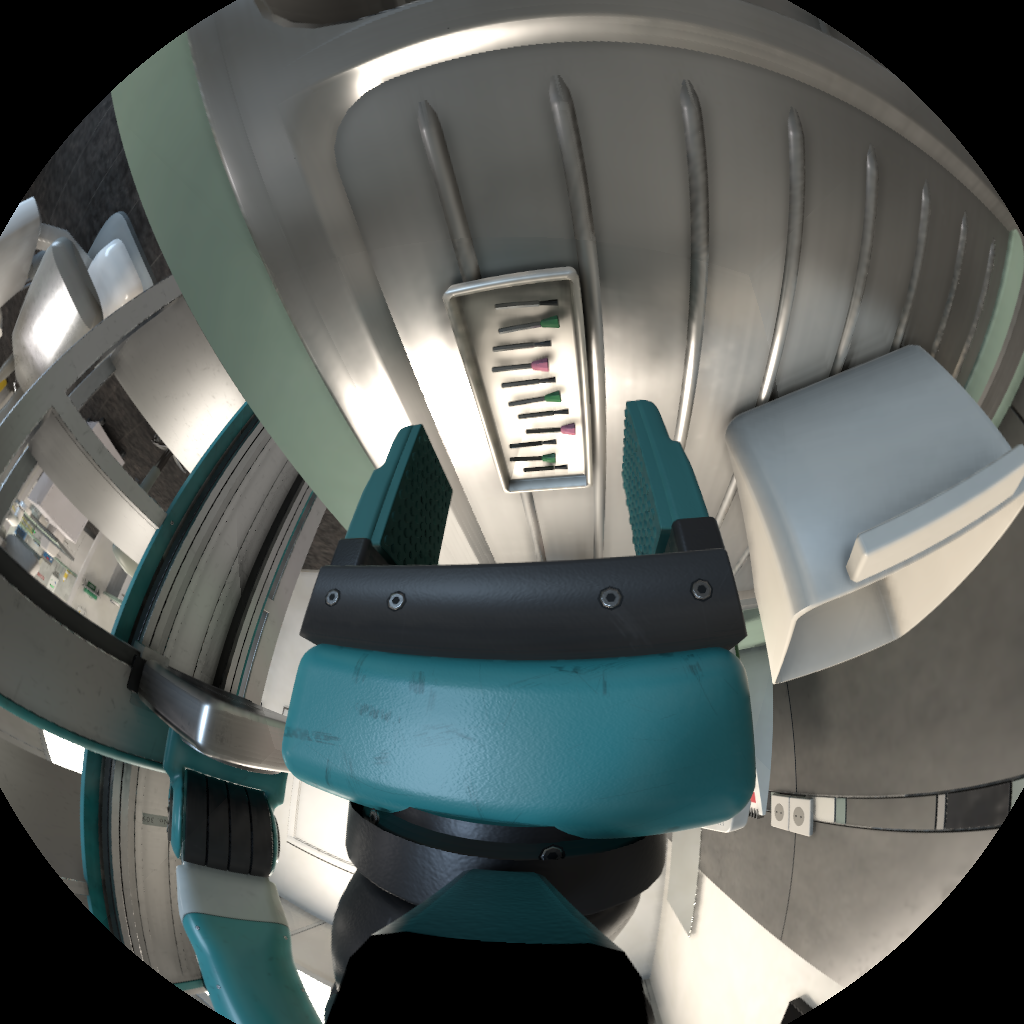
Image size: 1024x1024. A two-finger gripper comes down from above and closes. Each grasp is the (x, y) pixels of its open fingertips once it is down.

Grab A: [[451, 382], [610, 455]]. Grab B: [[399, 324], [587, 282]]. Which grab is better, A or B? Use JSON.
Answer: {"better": "A", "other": "off_balance"}

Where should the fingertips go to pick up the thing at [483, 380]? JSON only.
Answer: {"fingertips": [[457, 402], [611, 385]]}

